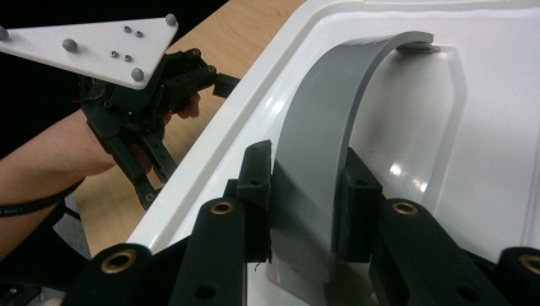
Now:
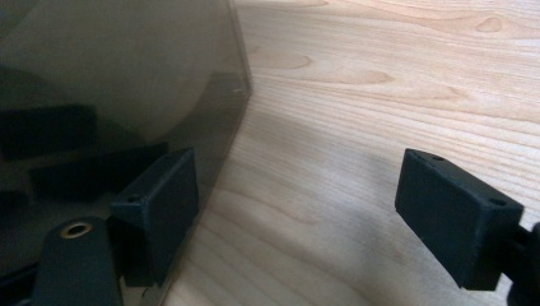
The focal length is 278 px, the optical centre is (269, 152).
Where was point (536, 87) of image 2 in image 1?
out of view
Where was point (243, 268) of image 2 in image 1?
out of view
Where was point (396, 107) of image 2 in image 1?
out of view
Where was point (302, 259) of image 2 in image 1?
out of view
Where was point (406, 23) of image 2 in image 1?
out of view
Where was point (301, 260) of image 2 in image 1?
out of view
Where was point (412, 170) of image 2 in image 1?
on the gripper
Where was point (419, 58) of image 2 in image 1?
out of view
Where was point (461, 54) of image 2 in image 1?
out of view
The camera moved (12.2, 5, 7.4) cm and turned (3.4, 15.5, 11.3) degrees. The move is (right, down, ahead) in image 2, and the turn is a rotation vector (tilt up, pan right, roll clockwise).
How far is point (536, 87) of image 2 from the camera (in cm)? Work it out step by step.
Same point in image 1: out of view, so can't triangulate
Depth by eye ~ 13.3 cm
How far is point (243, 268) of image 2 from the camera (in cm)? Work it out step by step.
Same point in image 1: out of view, so can't triangulate
Depth by eye ~ 11.8 cm
